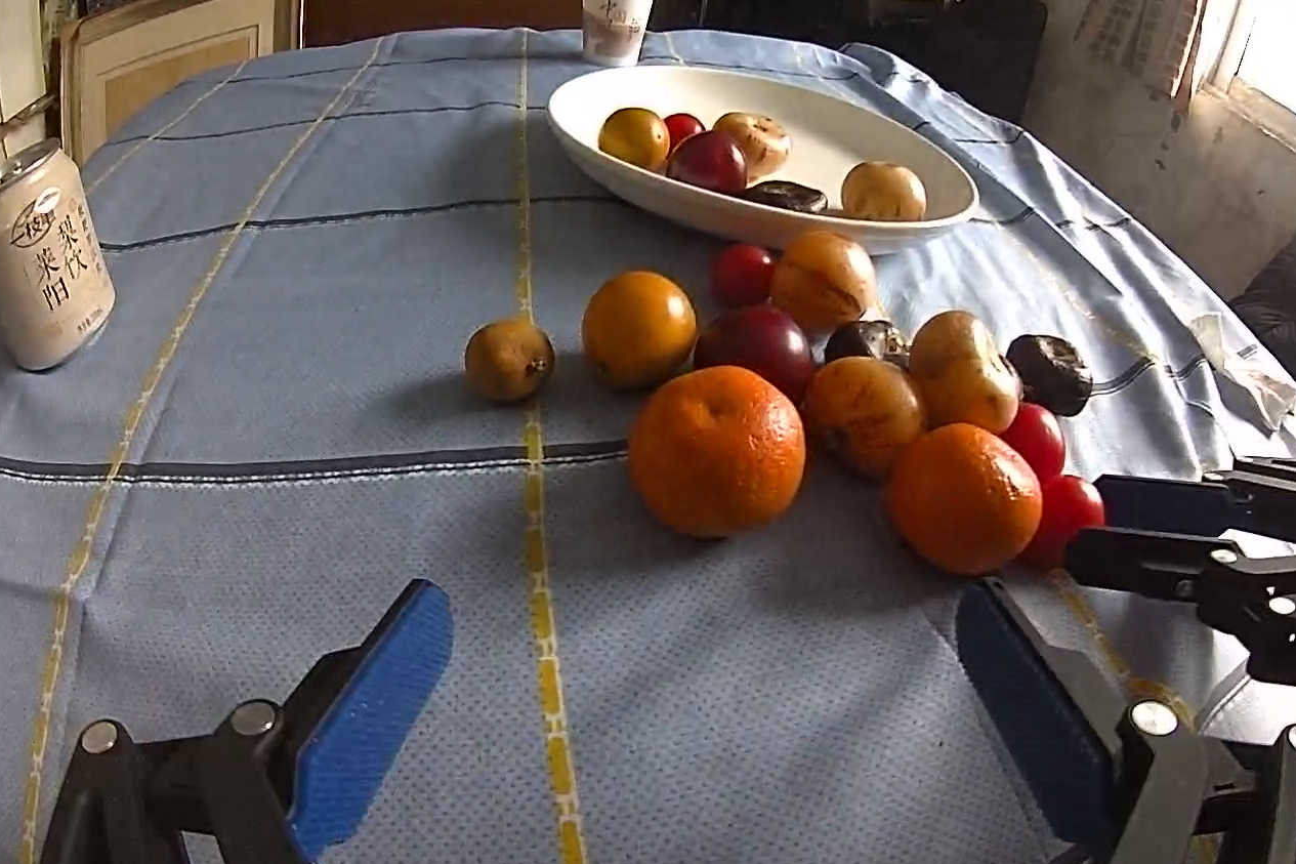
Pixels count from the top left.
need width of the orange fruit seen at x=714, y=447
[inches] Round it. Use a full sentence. A gripper closing on the orange fruit seen at x=714, y=447 needs an opening of about 2 inches.
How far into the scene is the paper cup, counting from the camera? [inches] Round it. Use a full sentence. The picture puts the paper cup at a depth of 19 inches.
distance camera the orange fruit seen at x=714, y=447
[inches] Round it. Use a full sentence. The orange fruit seen at x=714, y=447 has a depth from the camera of 6 inches.
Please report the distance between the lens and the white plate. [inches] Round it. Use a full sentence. From the viewpoint of this photo, the white plate is 17 inches away.
